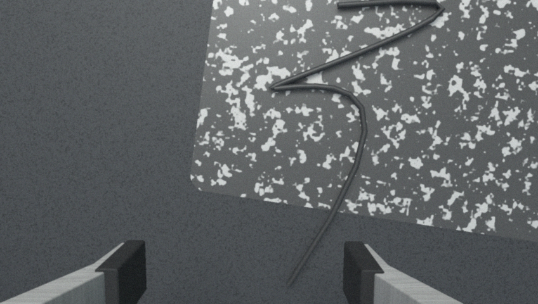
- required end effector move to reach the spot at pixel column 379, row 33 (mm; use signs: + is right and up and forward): 91, 127, 107
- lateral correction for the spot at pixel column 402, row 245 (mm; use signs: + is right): 113
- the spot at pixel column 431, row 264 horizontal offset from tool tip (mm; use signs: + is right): 135
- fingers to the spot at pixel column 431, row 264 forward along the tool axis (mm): 103
